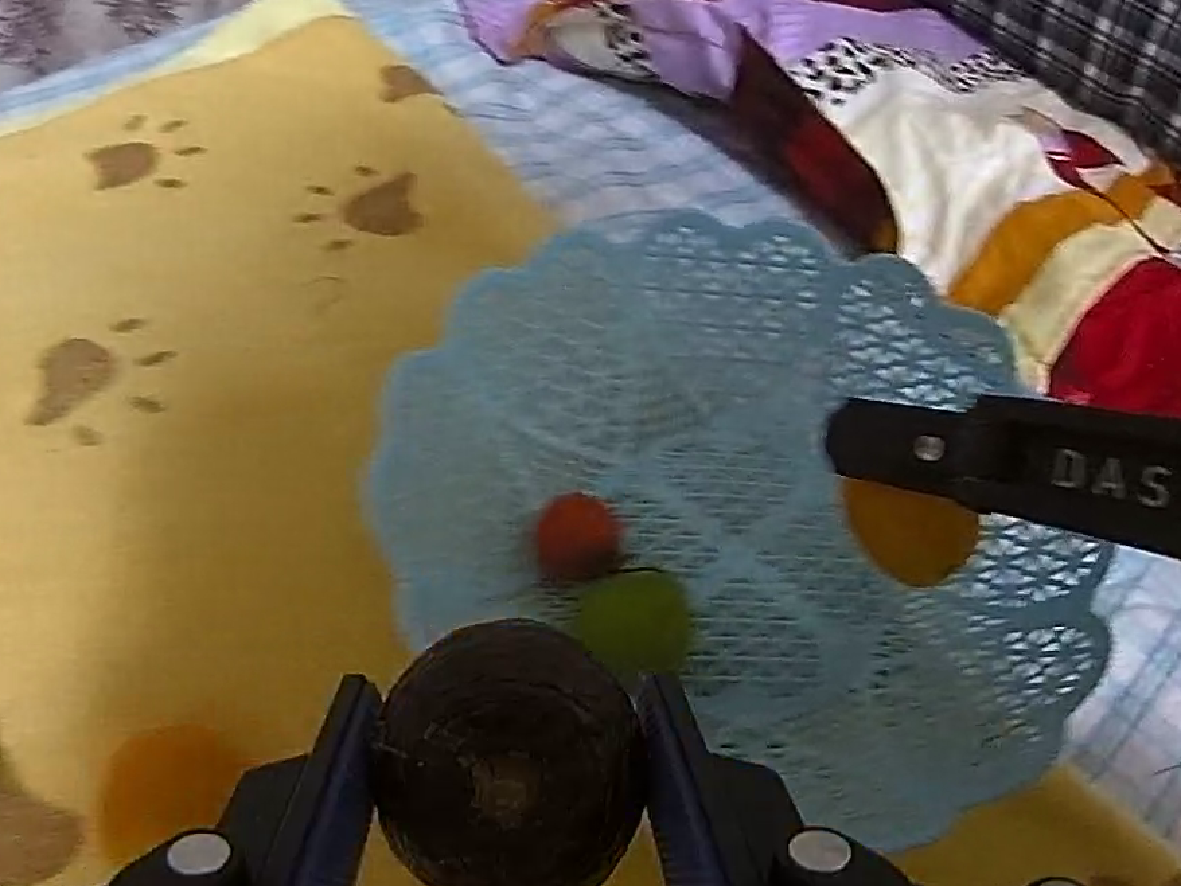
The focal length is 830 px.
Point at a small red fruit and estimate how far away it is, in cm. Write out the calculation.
Pixel: (575, 534)
Opposite edges: (535, 547), (623, 528)
Span in pixels = sqrt((623 - 535)**2 + (547 - 528)**2) = 90 px
Real span ~ 2.6 cm
Distance from the camera = focal length * real span / span in pixels = 830 * 2.6 / 90 = 24.0 cm
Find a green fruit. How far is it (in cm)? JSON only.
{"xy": [632, 620], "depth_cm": 21.2}
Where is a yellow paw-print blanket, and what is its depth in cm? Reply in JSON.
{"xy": [7, 433], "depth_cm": 25.6}
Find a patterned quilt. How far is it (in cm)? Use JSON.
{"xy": [985, 137], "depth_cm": 36.0}
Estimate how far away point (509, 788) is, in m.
0.102
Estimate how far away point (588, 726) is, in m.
0.105
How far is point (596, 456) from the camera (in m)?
0.272
